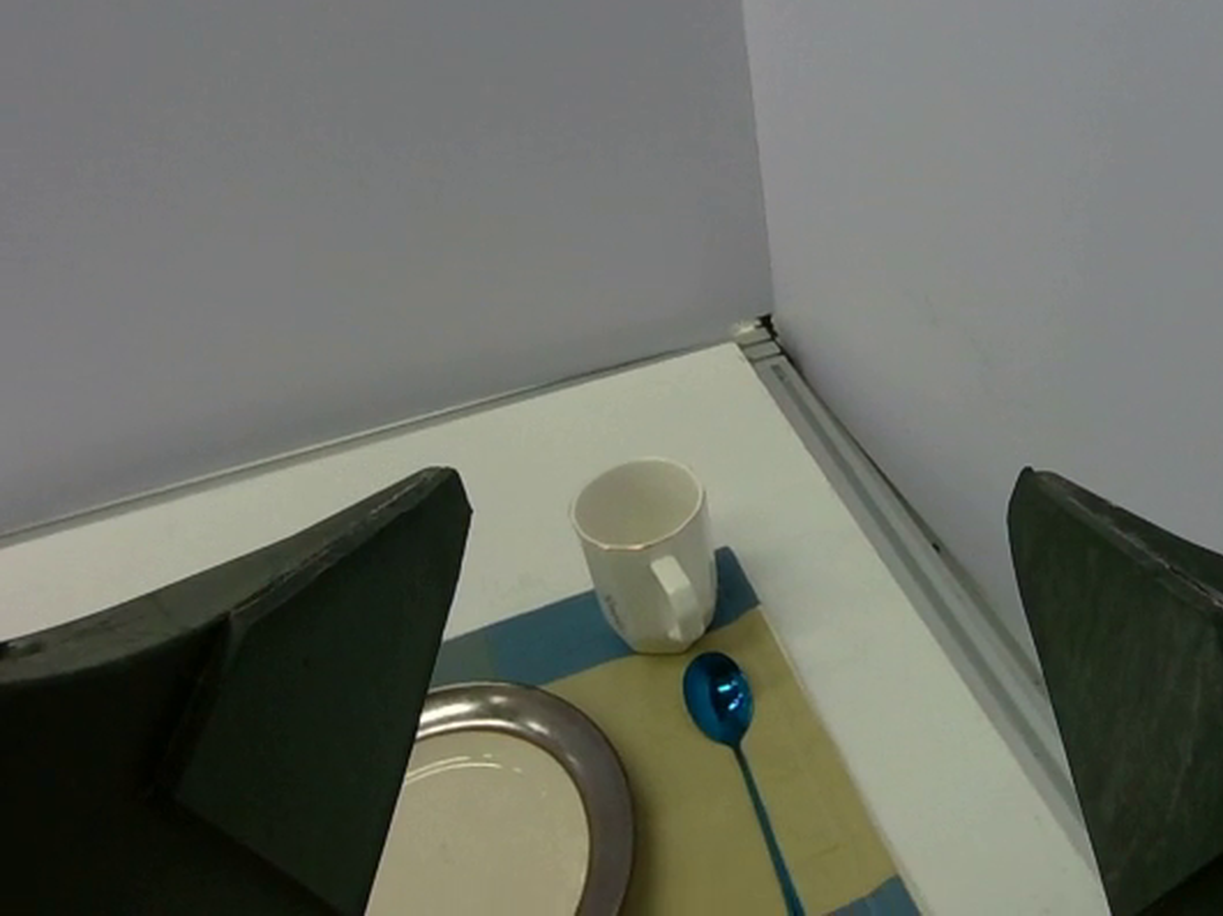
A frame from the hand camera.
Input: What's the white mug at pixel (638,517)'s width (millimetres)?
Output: 75
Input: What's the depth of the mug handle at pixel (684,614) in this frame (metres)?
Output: 0.527
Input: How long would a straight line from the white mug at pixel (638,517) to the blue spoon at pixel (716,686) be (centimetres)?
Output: 11.5
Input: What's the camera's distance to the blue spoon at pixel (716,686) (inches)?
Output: 21.7
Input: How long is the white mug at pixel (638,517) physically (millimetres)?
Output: 122
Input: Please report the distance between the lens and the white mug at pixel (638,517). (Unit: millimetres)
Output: 586
